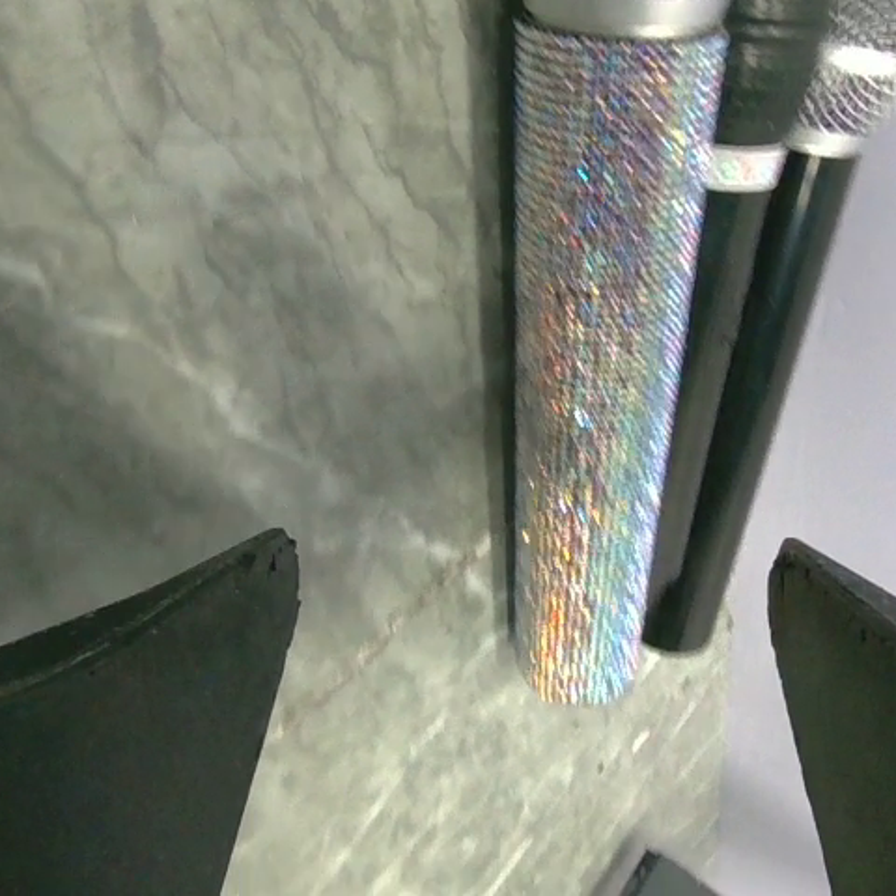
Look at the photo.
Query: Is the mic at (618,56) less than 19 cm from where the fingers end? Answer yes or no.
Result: Yes.
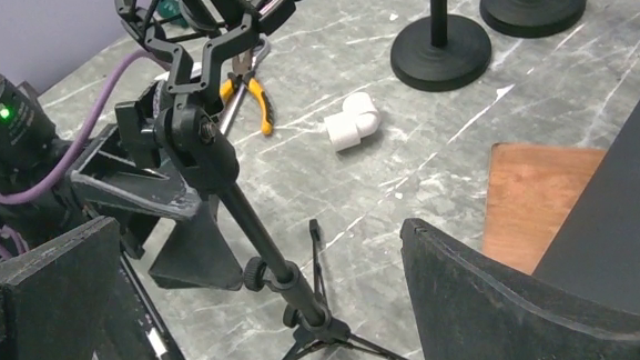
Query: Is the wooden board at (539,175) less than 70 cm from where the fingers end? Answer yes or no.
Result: Yes.
